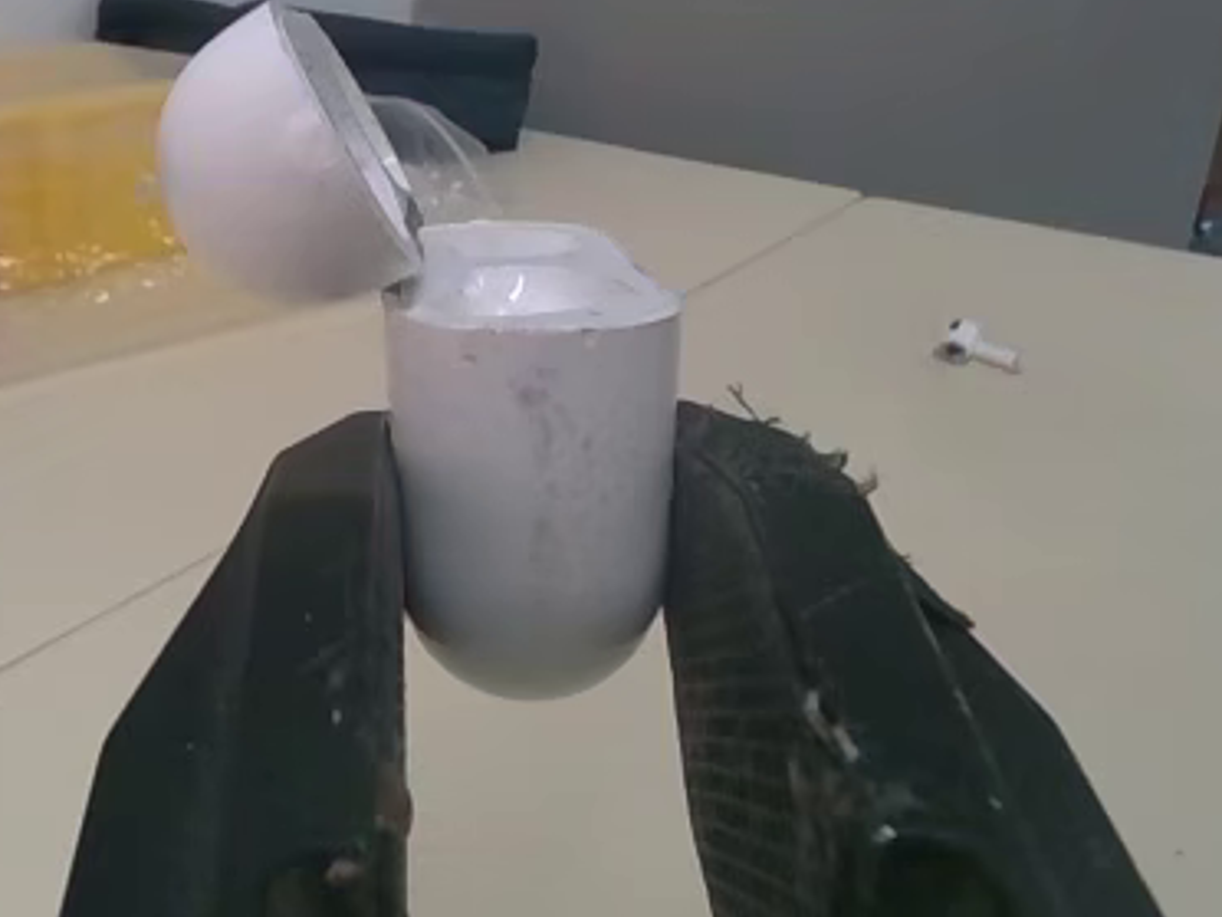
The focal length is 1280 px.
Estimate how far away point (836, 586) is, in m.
0.069
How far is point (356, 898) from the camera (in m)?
0.058
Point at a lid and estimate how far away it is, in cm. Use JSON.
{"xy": [287, 192], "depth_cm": 8.1}
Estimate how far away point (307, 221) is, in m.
0.082
